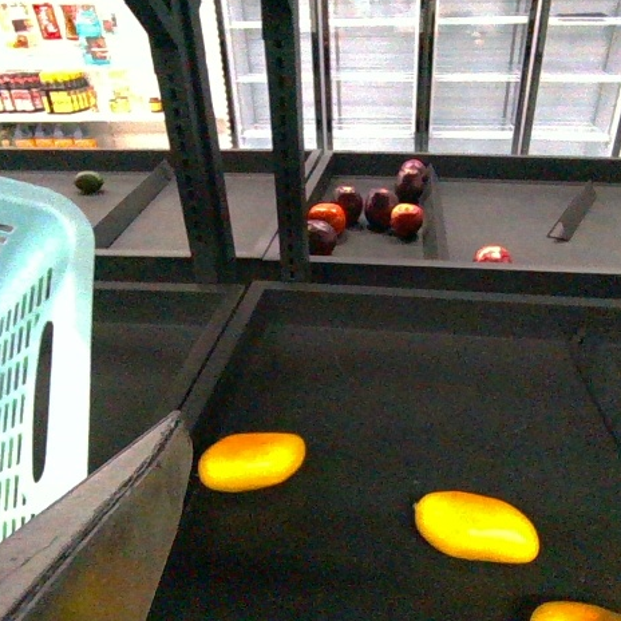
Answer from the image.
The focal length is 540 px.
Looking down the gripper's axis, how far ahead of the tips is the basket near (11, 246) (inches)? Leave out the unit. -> 10.4
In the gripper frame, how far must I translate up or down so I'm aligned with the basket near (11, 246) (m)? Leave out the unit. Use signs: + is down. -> 0.079
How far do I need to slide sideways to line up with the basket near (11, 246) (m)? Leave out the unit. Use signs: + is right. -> -0.248
